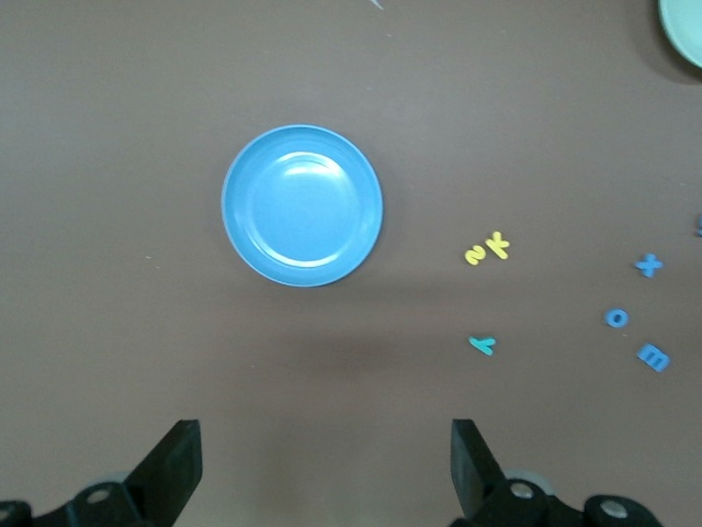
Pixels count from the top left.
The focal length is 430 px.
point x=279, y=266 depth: 21.5 inches
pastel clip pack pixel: No pastel clip pack in this image
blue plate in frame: Yes
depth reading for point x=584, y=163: 20.7 inches
